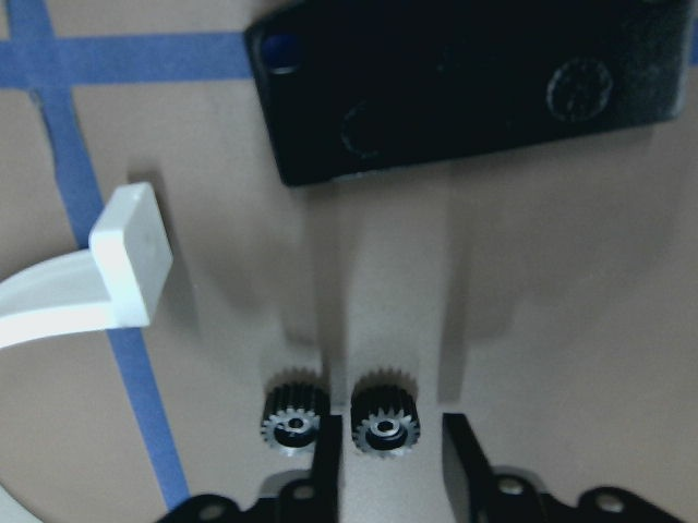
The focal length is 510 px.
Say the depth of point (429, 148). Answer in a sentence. It's 4.4 inches away.
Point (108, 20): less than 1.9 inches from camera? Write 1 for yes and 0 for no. 0
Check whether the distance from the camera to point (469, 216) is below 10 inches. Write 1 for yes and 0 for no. 1
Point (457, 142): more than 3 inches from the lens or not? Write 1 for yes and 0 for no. 1
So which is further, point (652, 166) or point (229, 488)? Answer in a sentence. It's point (229, 488).
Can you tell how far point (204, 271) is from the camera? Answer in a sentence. Its depth is about 5.5 inches.
